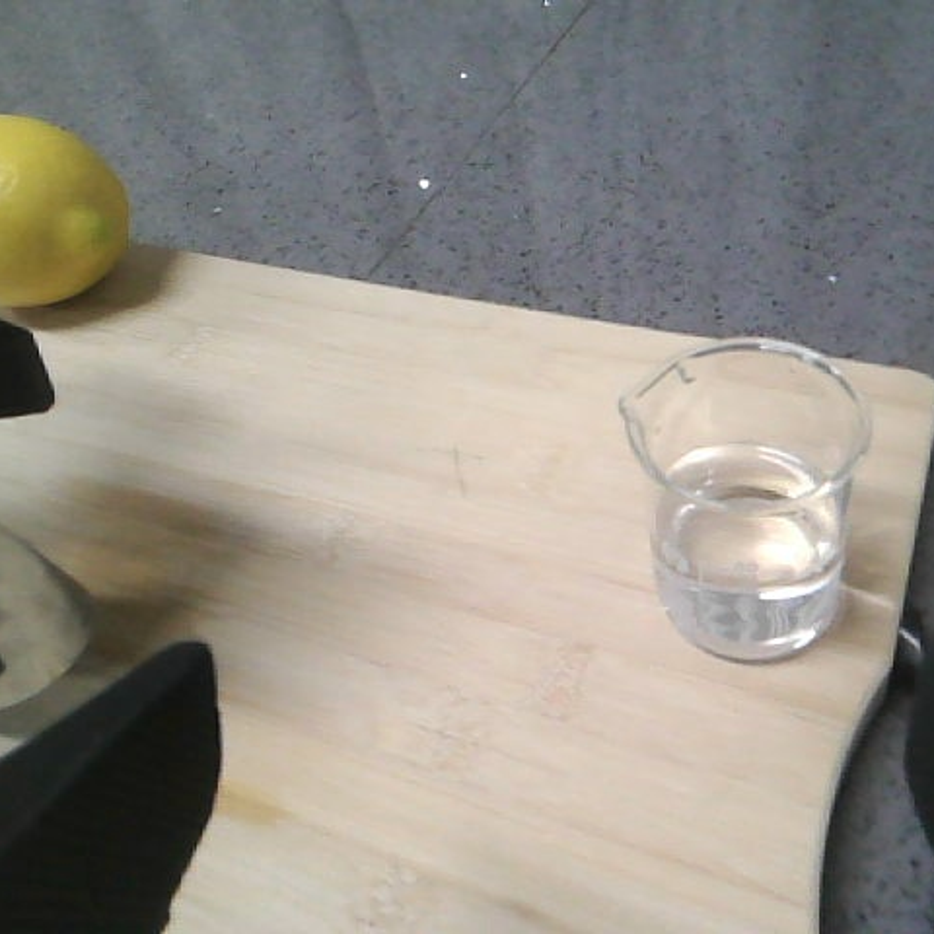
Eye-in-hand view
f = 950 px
how far is the lemon located at column 37, row 203 off the gripper line vertically in the hand cam
=> 3.5 cm up
Estimate how much forward motion is left before the fingertips draw level with the lemon located at column 37, row 203.
=> 22.5 cm
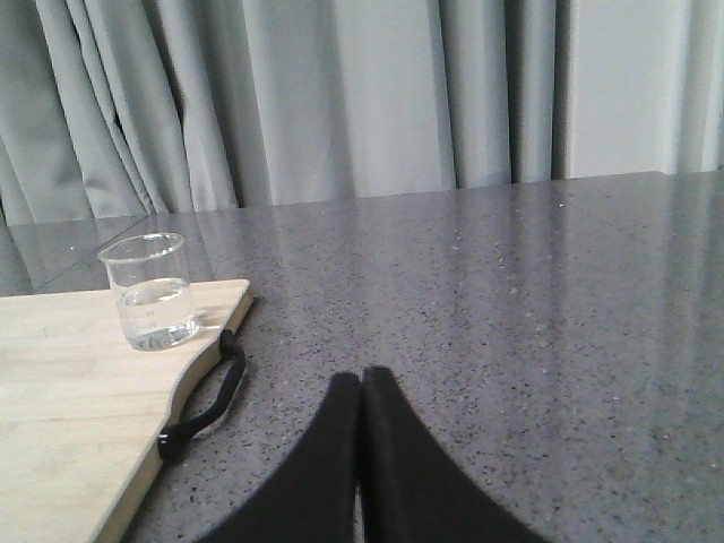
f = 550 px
how far is the black handle located at column 174, row 436 off the gripper line vertically in the hand cam
=> 10.0 cm down
Estimate how much forward motion is left before the fingertips draw level with the black handle located at column 174, row 436.
=> 12.1 cm
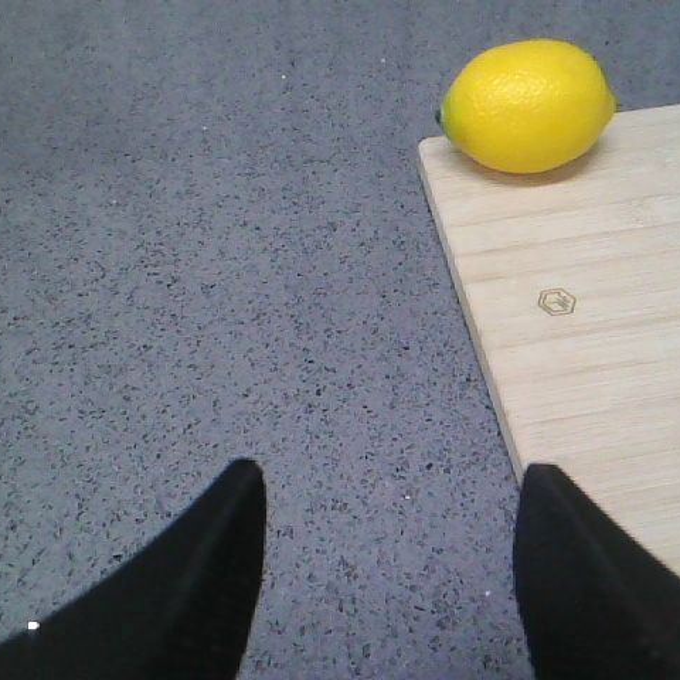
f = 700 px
how far is the lemon located at column 530, row 105 off the gripper line vertically in the hand cam
=> 4.6 cm up
Estimate how much forward motion is left before the fingertips draw level with the small logo located at column 556, row 301.
=> 20.4 cm
